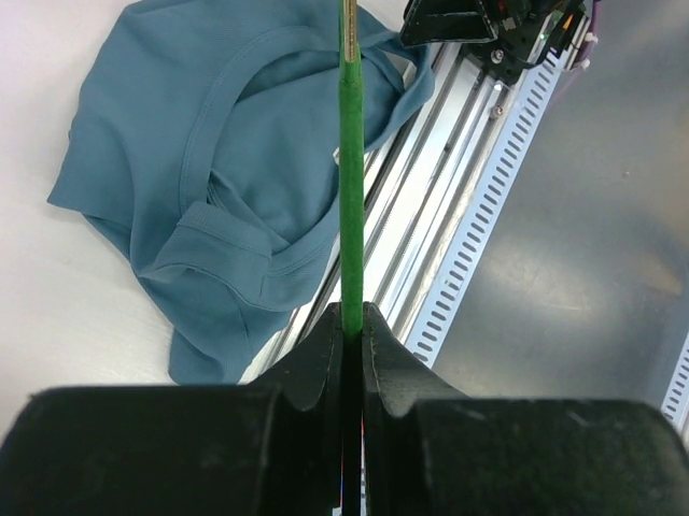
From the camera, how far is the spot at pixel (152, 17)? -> 11.9 inches
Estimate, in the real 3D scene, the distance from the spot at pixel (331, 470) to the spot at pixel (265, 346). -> 12.3 inches
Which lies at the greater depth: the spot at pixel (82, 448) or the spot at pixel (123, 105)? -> the spot at pixel (123, 105)
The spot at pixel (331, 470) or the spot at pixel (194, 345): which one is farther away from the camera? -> the spot at pixel (194, 345)
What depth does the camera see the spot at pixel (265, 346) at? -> 14.2 inches
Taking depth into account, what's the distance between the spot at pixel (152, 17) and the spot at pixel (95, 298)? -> 8.3 inches
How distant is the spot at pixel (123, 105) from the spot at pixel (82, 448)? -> 12.3 inches
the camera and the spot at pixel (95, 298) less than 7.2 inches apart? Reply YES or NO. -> NO
